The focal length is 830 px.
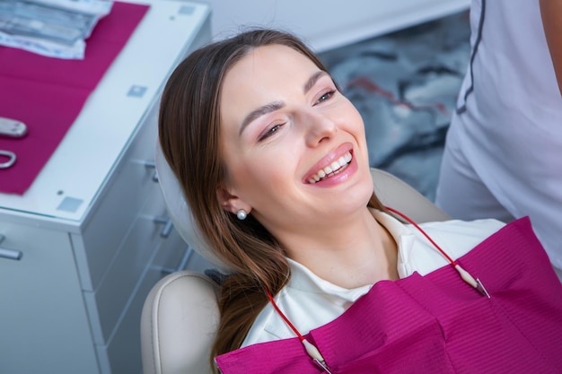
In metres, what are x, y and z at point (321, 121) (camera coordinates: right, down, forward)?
(0.06, -0.09, 1.13)

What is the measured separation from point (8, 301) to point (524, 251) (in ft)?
2.97

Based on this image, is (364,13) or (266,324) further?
(364,13)

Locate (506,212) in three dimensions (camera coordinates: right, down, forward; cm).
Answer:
(41, 5, 150)

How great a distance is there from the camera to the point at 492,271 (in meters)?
1.24

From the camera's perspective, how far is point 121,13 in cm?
178

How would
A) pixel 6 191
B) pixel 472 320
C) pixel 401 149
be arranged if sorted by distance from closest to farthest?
pixel 472 320 < pixel 6 191 < pixel 401 149

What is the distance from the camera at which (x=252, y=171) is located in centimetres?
115

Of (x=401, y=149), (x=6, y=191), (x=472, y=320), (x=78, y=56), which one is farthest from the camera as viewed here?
(x=401, y=149)

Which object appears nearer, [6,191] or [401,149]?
[6,191]

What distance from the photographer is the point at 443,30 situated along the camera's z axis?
285cm

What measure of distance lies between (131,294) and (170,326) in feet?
1.34

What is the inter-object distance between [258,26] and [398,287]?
471mm

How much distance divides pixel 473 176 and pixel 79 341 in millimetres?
781

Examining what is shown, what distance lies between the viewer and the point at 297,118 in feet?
3.76

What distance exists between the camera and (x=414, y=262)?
48.9 inches

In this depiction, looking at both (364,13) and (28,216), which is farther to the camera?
(364,13)

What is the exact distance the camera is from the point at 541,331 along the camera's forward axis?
3.94 ft

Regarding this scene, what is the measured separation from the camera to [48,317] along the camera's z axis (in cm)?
150

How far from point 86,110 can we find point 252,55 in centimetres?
49

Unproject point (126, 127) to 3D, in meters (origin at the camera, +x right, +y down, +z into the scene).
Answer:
(-0.28, -0.11, 1.52)

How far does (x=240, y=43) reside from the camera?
47.6 inches

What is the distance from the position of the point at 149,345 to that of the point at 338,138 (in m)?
0.40
